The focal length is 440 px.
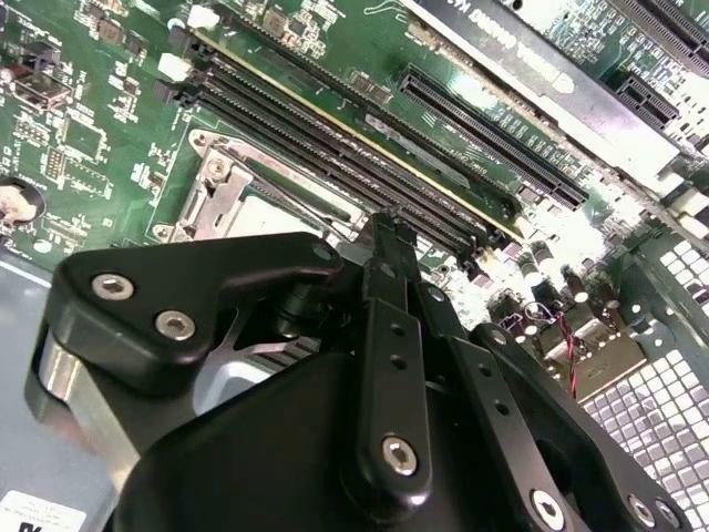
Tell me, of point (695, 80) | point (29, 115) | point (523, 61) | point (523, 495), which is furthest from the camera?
point (29, 115)

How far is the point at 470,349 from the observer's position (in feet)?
0.33

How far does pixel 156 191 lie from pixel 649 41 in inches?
8.11

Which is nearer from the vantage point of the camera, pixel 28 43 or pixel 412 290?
pixel 412 290

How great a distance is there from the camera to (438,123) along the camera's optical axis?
0.570ft

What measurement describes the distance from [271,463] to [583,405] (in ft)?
0.64

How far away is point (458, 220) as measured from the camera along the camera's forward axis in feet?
0.63

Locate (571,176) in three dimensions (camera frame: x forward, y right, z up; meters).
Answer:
(0.182, 0.091, 0.036)

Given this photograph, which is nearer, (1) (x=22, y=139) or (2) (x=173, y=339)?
(2) (x=173, y=339)

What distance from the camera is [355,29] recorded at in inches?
6.18

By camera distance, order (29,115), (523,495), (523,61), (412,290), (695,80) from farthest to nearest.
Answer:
1. (29,115)
2. (695,80)
3. (412,290)
4. (523,61)
5. (523,495)

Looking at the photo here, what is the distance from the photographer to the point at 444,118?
163 mm

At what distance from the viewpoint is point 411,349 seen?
3.55 inches

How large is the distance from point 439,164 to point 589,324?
111 mm

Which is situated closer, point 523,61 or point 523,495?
point 523,495

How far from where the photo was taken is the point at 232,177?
7.38 inches

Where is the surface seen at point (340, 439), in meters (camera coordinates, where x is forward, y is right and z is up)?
(0.072, -0.002, -0.029)

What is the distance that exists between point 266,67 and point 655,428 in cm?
20.0

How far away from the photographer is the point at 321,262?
11.0 centimetres

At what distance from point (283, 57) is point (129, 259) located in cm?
10.8

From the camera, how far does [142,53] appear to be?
0.17m

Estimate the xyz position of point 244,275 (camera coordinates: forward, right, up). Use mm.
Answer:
(92, -23, -3)

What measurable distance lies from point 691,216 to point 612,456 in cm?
7.0
